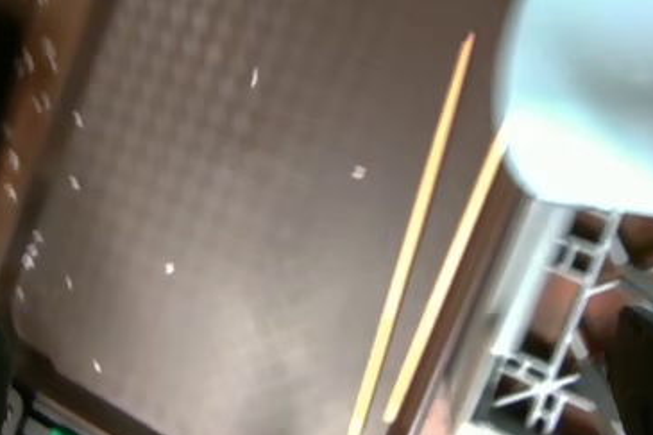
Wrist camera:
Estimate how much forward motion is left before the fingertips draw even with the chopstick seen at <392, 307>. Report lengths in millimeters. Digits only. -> 198
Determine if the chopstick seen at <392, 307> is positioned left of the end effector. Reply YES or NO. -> NO
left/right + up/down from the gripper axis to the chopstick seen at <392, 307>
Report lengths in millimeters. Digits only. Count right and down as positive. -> [45, 155]
